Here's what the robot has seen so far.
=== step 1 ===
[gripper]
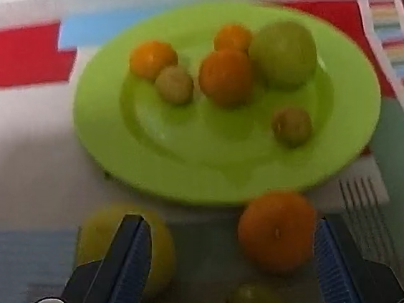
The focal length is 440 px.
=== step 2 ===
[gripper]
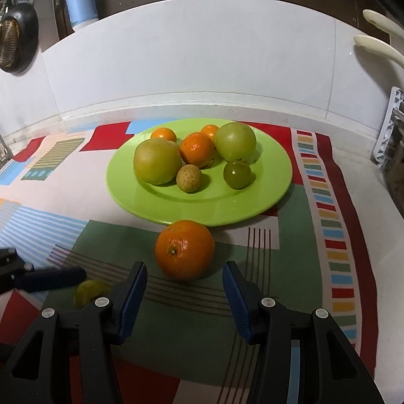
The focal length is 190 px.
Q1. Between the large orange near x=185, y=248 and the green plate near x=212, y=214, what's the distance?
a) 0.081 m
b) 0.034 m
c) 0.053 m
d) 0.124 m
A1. c)

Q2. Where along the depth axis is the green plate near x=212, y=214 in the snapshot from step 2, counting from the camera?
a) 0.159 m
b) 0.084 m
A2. a)

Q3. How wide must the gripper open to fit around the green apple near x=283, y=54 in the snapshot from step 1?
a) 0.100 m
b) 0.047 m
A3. b)

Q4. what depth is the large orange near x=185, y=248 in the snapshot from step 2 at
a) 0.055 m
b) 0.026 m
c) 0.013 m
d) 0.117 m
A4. d)

